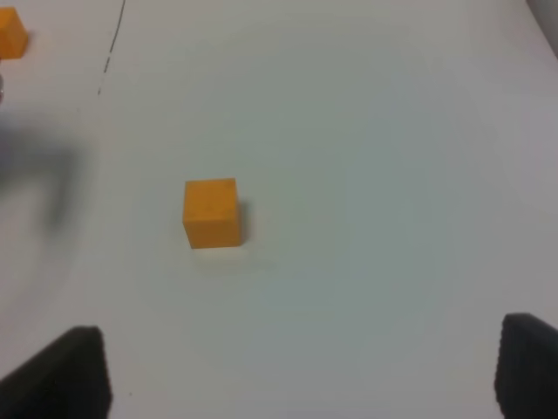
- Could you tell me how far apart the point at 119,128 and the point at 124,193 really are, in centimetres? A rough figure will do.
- 8 centimetres
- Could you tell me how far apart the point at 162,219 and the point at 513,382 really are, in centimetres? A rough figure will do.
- 35 centimetres
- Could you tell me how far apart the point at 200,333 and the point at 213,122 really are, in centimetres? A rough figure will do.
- 21 centimetres
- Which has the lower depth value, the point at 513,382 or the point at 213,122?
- The point at 513,382
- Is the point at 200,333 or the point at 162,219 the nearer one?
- The point at 200,333
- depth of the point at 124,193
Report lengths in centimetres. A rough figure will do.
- 45 centimetres
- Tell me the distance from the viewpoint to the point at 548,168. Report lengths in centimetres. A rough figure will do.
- 45 centimetres
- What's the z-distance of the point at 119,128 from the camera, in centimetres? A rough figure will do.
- 50 centimetres
